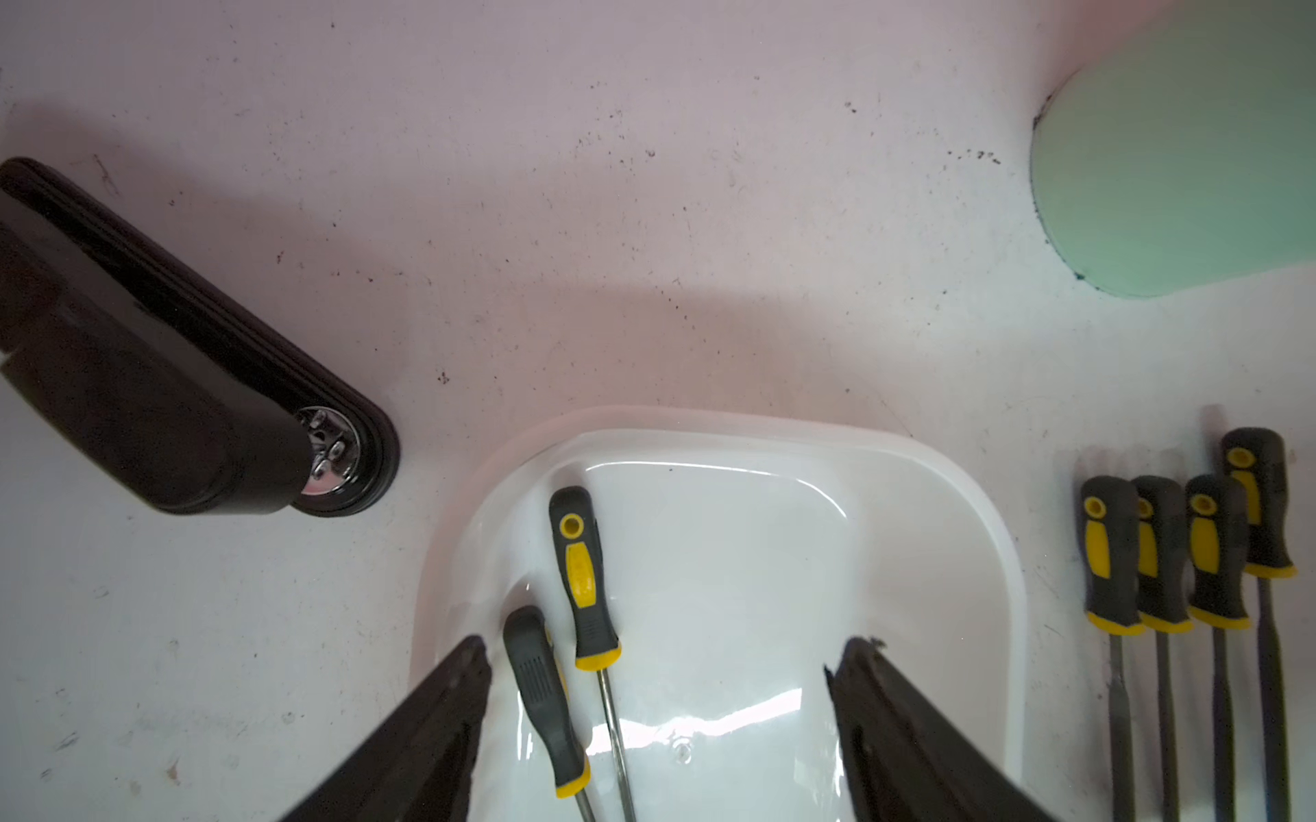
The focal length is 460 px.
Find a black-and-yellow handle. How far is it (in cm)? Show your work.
Position in the image: (578, 546)
Opposite edges: (568, 487), (600, 670)
Apparent size = √((600 - 568)² + (670 - 487)²) = 186 px
Real size ≈ 6.3 cm
Distance from the camera = focal length · real size / apparent size = 460 · 6.3 / 186 = 15.6 cm
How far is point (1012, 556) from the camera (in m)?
0.131
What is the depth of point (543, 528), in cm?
17.7
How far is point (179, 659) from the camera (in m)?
0.163
